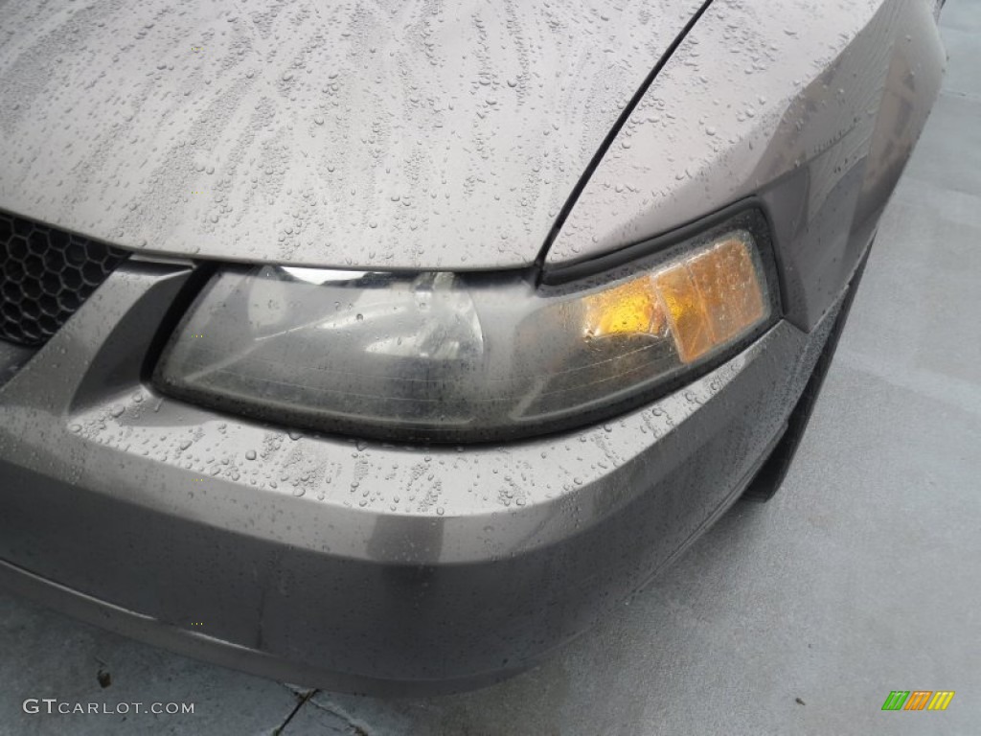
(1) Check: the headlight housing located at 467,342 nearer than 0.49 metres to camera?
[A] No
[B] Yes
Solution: [A]
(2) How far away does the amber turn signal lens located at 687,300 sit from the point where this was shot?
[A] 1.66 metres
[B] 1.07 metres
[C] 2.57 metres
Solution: [B]
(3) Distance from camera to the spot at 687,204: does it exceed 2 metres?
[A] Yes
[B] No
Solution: [B]
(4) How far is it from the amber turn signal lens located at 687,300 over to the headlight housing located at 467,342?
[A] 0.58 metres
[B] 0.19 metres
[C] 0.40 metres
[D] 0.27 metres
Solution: [B]
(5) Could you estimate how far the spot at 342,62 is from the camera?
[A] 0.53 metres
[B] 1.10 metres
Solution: [B]
